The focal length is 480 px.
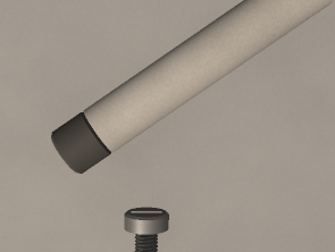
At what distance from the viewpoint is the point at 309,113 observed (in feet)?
0.558

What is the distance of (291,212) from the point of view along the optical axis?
0.172 metres

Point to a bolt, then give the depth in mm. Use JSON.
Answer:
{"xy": [145, 249], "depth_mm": 159}

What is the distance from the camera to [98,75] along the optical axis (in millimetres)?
165

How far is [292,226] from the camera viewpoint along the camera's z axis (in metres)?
0.173

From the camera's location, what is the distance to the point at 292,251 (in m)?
0.173

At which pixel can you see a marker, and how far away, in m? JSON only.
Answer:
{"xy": [214, 51], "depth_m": 0.150}
